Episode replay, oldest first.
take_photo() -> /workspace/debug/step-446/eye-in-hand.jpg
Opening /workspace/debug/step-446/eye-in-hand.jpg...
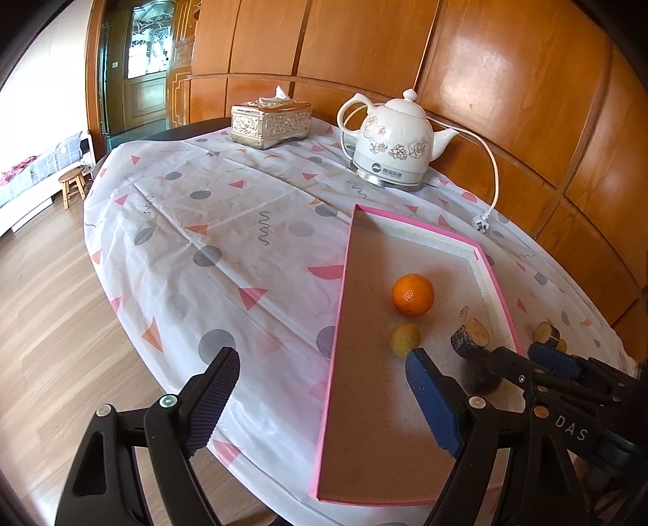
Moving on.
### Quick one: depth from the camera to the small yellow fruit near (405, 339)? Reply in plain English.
Its depth is about 7.2 inches.

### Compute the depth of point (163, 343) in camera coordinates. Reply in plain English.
I'd estimate 7.1 inches.

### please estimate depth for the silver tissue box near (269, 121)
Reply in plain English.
Its depth is about 17.3 inches.

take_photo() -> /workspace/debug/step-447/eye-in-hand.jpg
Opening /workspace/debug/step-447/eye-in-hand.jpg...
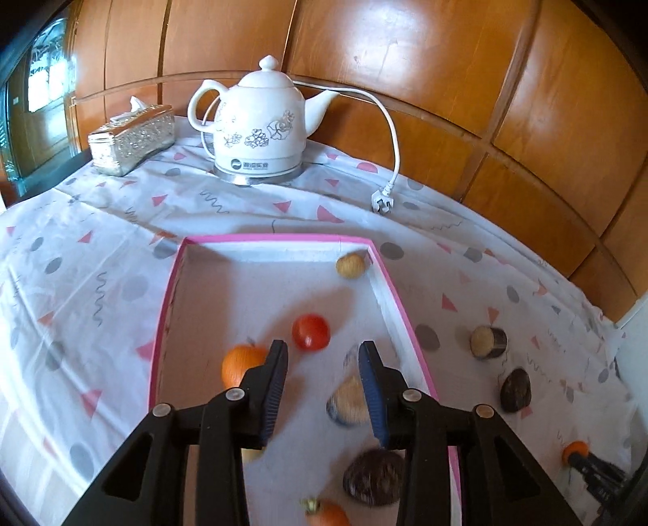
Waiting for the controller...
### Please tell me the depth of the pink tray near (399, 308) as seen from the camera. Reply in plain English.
It's 7.9 inches away.

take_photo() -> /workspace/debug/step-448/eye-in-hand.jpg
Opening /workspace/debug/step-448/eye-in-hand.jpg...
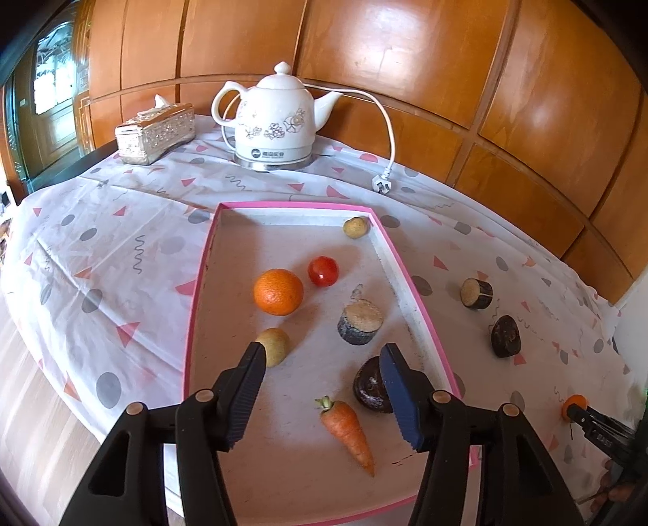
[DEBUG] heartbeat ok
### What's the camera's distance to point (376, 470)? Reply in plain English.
It's 5.3 inches away.

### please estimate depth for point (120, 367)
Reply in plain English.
Close to 5.8 inches.

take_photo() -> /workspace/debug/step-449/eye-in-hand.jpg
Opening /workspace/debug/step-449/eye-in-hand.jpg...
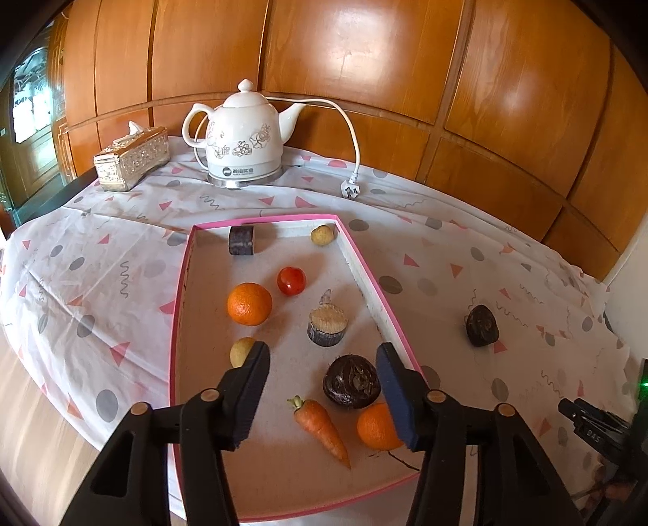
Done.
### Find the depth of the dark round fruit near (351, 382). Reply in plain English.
The dark round fruit near (351, 382) sits about 6.8 inches away.

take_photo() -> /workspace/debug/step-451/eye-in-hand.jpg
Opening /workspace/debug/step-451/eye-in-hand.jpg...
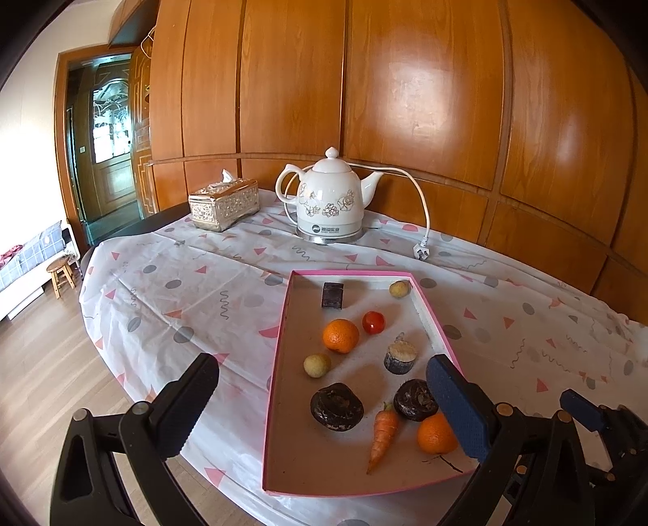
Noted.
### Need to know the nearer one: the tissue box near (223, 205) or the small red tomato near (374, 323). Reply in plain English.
Closer: the small red tomato

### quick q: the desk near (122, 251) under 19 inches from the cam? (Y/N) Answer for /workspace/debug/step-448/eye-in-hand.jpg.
Y

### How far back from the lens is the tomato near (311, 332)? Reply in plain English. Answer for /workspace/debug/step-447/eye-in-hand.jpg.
I'd estimate 6.9 inches.

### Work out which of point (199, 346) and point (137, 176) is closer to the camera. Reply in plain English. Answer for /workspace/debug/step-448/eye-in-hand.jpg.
Point (199, 346) is the nearer one.

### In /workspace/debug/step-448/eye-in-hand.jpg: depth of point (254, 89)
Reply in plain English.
Roughly 12.5 inches.

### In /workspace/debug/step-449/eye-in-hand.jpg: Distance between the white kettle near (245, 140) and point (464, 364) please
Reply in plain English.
Roughly 17.6 inches.

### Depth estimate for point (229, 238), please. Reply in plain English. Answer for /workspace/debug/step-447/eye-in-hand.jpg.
Approximately 8.7 inches.

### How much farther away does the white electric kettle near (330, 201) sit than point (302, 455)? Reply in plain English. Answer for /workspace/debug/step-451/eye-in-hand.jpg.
11.7 inches.

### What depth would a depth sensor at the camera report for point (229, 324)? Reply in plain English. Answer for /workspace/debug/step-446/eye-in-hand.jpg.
7.5 inches from the camera.

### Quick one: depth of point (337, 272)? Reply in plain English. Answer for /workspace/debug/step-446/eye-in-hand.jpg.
Roughly 10.0 inches from the viewpoint.

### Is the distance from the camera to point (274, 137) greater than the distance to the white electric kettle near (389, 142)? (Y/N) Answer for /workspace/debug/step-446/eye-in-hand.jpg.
Y

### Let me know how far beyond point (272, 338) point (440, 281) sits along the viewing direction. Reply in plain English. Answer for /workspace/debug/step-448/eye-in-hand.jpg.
Point (440, 281) is farther by 4.6 inches.

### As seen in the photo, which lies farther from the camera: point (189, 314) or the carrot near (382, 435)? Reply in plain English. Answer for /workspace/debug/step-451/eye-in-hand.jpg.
Point (189, 314) is more distant.

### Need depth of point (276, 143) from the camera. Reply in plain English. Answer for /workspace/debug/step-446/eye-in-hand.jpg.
Close to 19.5 inches.

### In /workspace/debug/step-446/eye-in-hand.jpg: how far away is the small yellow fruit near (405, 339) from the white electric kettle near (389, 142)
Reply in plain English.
approx 13.8 inches

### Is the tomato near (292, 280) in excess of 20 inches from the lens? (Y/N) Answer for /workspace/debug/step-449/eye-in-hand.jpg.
N

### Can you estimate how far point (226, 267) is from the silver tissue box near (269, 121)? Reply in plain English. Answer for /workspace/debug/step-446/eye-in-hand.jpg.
Estimated: 15.2 inches.

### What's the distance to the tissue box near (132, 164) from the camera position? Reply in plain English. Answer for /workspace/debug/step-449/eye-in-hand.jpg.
14.7 inches.

